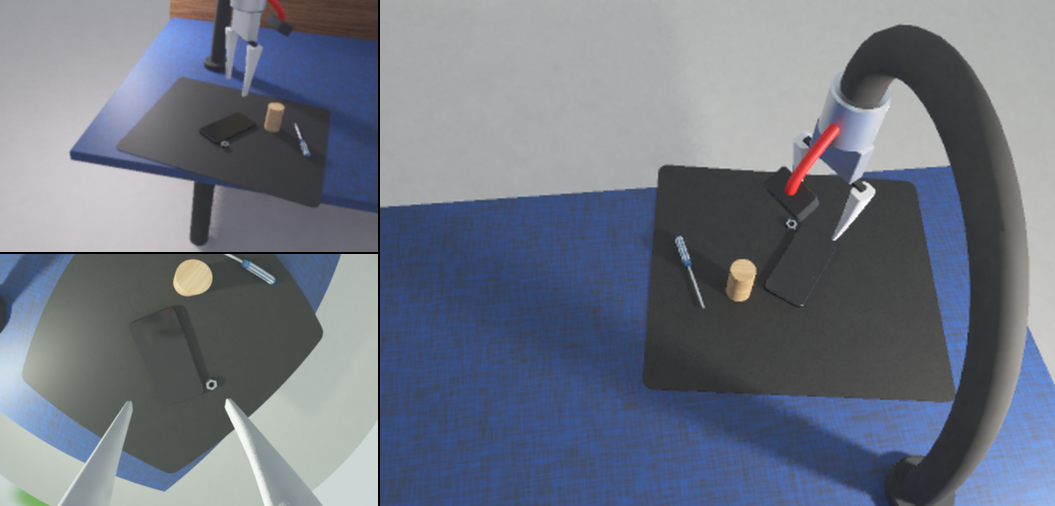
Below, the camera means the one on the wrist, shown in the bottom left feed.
**How far in front of the tool tip does the cylinder sit along the approach axis, ignoring sideways offset?
A) 2.3 in B) 10.3 in C) 4.9 in**
A

**how far sideways is the cylinder from the tool tip**
right 0.6 in

**how far up or down should you move the gripper, in its own frame, to line up on the cylinder?
A) up 4.3 in B) down 4.3 in**
A

